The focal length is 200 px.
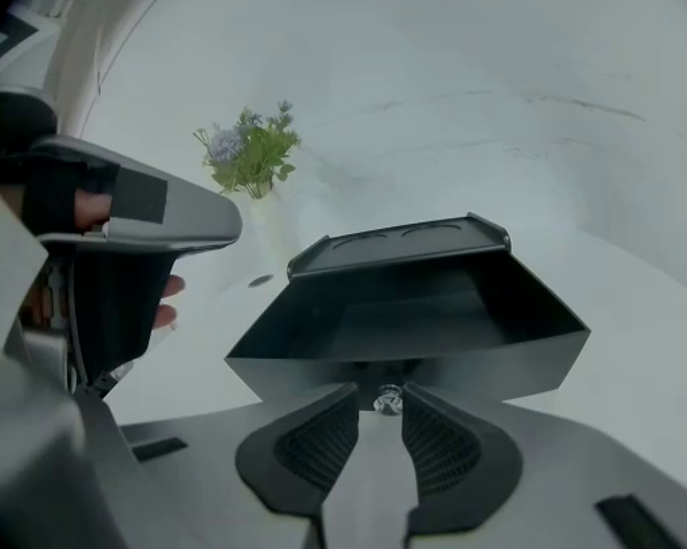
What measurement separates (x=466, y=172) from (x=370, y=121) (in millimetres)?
213

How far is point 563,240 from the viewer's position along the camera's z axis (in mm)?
249

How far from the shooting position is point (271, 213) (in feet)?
1.073

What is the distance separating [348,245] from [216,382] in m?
0.264

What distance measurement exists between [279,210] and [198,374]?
0.946 ft

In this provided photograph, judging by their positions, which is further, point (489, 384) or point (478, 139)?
point (478, 139)

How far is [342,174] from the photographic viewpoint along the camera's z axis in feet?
1.336

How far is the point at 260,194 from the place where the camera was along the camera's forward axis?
31.9cm

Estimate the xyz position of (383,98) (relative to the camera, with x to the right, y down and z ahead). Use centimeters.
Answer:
(6.4, -34.1, 31.9)

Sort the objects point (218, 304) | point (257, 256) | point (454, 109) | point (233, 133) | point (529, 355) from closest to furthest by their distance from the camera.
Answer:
1. point (529, 355)
2. point (233, 133)
3. point (454, 109)
4. point (218, 304)
5. point (257, 256)

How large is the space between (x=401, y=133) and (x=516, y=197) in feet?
0.866

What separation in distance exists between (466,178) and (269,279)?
0.467m

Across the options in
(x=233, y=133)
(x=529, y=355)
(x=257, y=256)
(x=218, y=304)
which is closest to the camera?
(x=529, y=355)

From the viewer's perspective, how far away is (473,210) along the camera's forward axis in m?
0.350

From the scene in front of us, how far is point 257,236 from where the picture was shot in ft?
1.139

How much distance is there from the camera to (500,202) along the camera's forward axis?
323mm

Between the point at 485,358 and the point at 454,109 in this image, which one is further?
the point at 454,109

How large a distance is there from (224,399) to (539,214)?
631 millimetres

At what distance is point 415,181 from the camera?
0.366m

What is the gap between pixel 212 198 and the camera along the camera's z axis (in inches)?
3.41

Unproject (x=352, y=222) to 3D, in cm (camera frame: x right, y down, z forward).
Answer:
(1.9, -11.4, 44.4)

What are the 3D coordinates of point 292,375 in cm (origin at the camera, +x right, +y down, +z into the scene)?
(-3.6, 6.8, 12.9)
